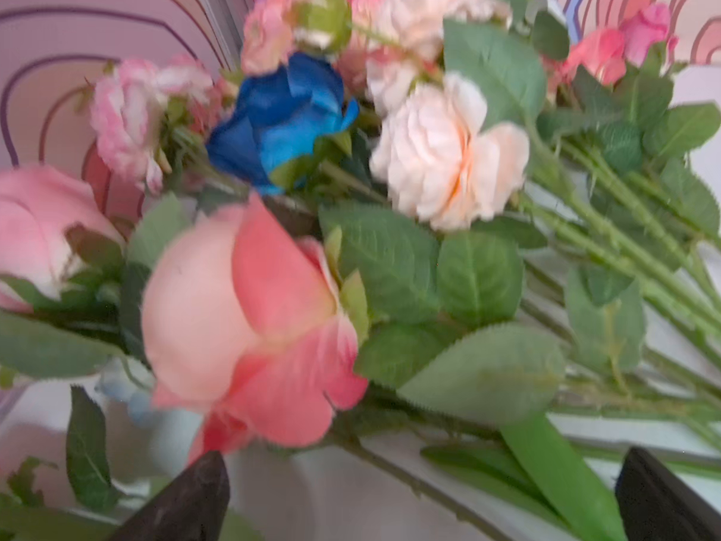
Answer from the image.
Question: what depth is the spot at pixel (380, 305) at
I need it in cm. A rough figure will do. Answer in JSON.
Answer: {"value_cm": 16}

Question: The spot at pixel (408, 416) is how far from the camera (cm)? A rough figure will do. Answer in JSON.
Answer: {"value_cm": 18}

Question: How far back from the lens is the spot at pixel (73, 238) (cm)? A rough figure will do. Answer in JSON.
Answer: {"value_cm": 17}

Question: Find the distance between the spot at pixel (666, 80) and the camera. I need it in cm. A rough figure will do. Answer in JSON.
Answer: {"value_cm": 23}

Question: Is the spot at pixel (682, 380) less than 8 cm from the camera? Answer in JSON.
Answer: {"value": false}

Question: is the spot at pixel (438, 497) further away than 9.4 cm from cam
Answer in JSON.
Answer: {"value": true}

